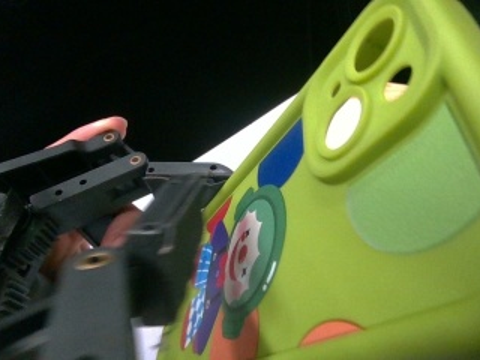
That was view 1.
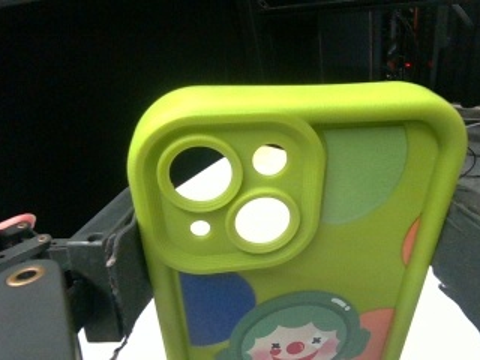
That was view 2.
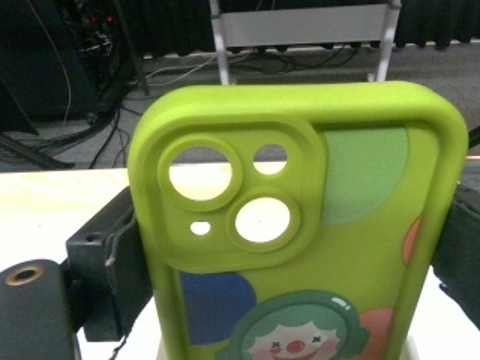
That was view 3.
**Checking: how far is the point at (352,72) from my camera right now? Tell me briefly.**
Maybe 174.8 cm.

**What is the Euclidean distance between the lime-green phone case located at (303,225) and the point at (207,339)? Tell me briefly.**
It comes to 4.5 cm.

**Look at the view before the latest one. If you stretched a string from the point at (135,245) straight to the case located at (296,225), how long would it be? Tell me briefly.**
My estimate is 3.7 cm.

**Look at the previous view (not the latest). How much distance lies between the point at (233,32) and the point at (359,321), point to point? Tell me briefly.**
approx 148.3 cm

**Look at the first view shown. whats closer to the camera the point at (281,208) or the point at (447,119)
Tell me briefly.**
The point at (447,119) is the nearer one.

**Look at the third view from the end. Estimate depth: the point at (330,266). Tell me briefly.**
Looks like 5.7 cm.

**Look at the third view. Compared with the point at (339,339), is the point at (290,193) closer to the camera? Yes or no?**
yes

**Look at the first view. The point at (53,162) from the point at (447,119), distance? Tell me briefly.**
The distance is about 14.8 cm.

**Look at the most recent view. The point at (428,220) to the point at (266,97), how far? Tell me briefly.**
Around 4.9 cm.

